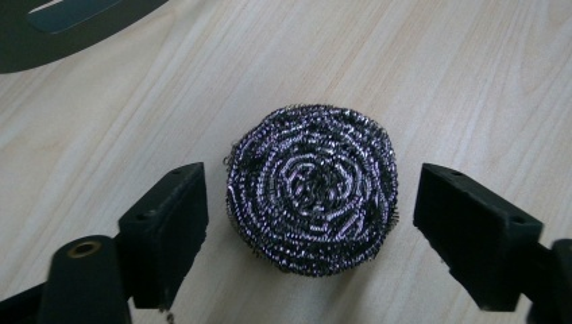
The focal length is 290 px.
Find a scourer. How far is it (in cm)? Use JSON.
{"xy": [310, 188], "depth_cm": 8.8}
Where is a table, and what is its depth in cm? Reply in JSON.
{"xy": [472, 81], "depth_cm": 14.2}
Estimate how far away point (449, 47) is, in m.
0.145
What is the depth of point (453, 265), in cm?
8.0
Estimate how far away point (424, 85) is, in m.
0.140
